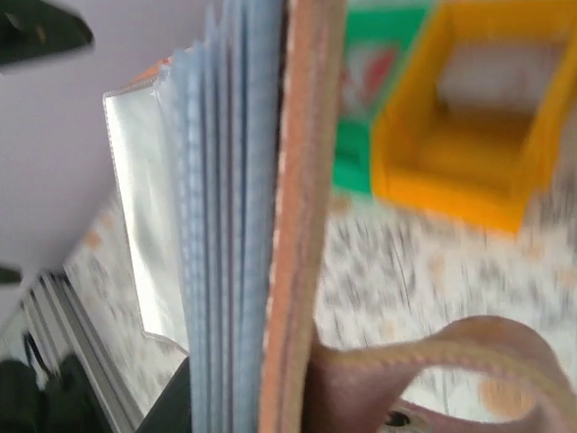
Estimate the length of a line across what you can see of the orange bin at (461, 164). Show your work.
Real size ≈ 13.0 cm
Opposite edges: (412, 54), (562, 125)
Size in pixels = √((562 − 412)² + (125 − 54)²) = 166 px
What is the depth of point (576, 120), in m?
0.336
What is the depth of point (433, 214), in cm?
37.6
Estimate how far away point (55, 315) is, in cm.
68.0
